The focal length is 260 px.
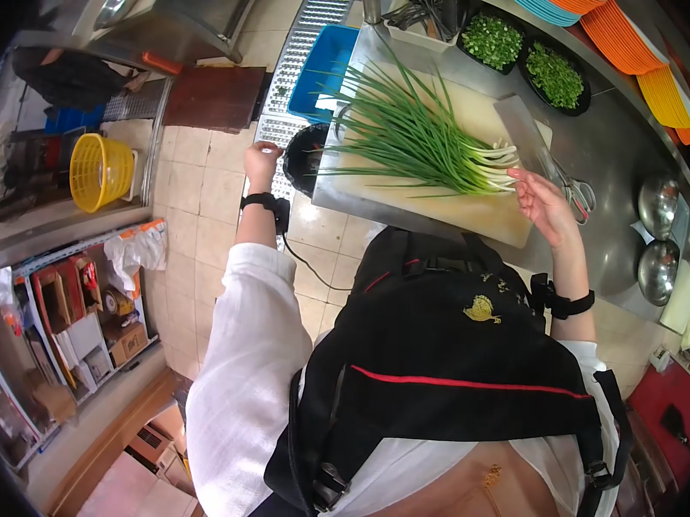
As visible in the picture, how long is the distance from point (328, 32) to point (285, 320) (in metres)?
1.140

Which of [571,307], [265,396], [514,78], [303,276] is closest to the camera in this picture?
[265,396]

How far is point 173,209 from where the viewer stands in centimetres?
140.5

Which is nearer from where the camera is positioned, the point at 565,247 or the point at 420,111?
the point at 565,247

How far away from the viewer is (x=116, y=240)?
1034mm

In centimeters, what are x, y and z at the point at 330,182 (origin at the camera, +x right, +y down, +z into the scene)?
(-3.0, -15.6, 53.0)

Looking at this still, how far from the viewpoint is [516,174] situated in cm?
32.8

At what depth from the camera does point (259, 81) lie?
114.4 centimetres

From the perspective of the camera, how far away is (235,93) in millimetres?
1177

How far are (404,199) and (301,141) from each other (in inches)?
23.51

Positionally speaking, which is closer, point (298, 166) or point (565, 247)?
point (565, 247)

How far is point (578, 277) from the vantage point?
0.266m

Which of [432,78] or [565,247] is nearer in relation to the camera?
[565,247]

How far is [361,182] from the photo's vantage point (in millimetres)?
512

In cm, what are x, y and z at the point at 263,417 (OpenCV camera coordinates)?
(-5.3, 10.3, 14.3)

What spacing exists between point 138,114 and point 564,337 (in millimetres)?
2411

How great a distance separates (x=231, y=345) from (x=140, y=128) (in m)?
1.983

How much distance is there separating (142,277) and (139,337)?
1.483 feet

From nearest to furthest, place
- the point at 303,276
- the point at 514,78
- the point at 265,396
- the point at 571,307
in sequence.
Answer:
the point at 265,396 < the point at 571,307 < the point at 514,78 < the point at 303,276

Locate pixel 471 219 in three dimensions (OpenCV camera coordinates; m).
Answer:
(0.256, -0.078, 0.486)

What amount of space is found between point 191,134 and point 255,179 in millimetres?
1249

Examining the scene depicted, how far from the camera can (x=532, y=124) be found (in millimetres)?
402

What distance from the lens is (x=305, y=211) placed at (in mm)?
1370
